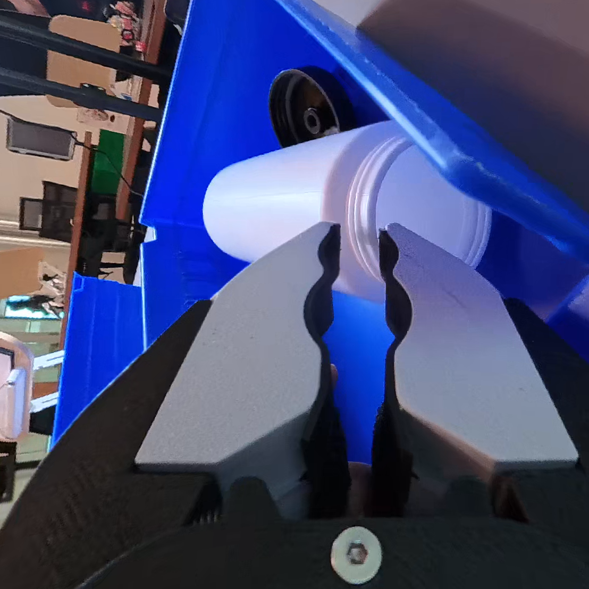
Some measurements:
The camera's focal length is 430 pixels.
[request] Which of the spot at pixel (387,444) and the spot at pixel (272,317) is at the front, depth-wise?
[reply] the spot at pixel (272,317)
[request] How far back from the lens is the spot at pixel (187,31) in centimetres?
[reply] 27.5 centimeters
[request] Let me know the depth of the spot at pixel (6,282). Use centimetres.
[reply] 253.4 centimeters
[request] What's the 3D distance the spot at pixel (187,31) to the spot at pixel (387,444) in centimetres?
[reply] 27.1 centimeters
